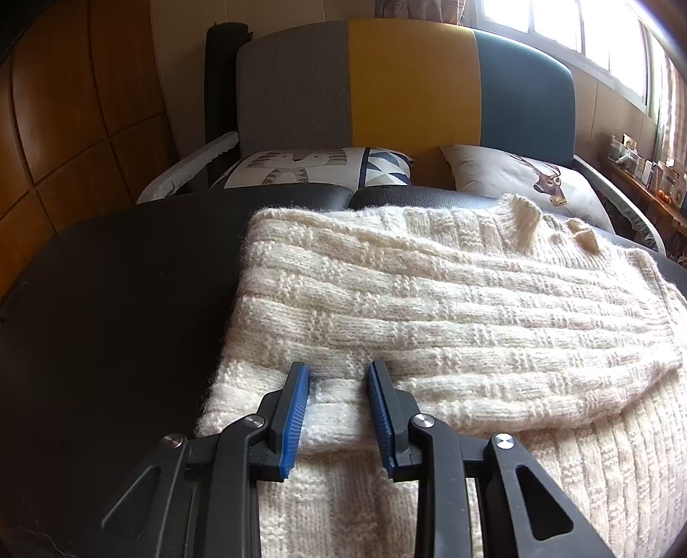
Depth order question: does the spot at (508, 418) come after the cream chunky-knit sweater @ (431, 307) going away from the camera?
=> no
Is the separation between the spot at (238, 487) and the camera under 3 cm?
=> no
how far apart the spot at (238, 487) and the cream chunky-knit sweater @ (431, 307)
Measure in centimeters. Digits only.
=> 11.6
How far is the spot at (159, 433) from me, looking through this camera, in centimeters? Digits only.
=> 11.6
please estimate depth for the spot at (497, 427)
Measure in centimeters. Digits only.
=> 8.7
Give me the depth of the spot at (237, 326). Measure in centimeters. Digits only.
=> 12.1
